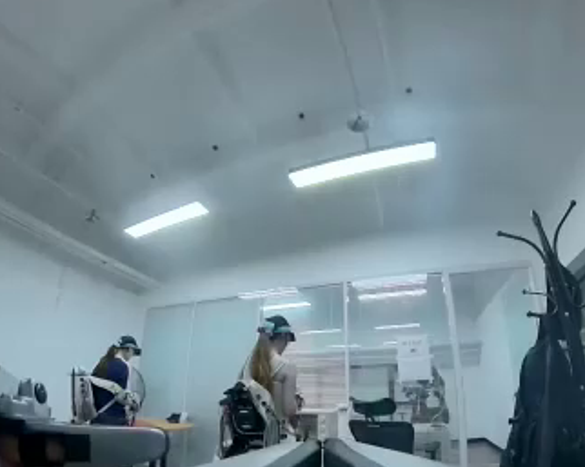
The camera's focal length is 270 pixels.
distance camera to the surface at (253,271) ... 367.3 centimeters
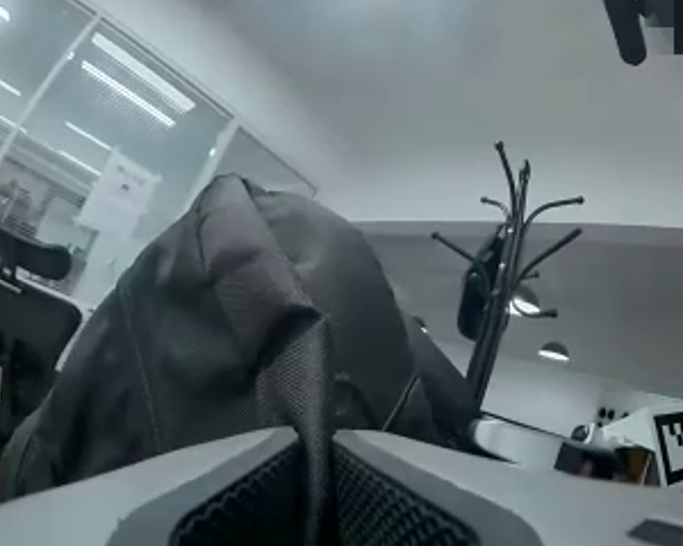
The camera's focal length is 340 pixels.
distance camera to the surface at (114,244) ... 177.9 centimeters
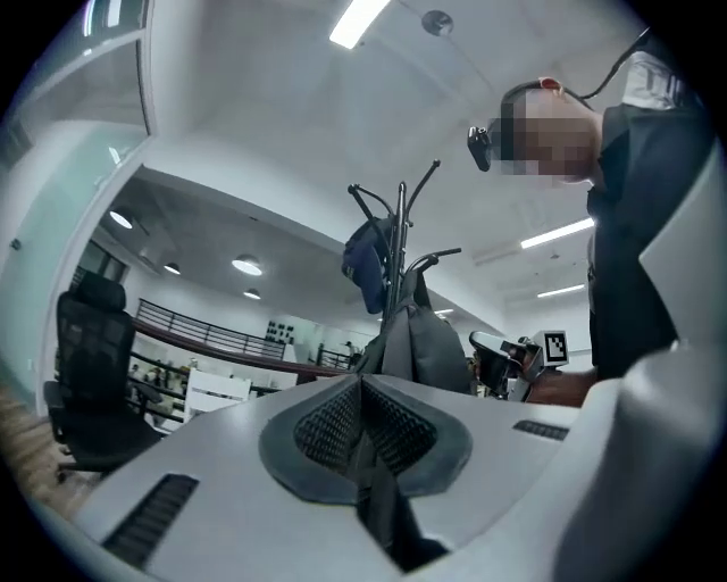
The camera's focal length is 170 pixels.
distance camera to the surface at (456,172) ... 208.8 centimeters
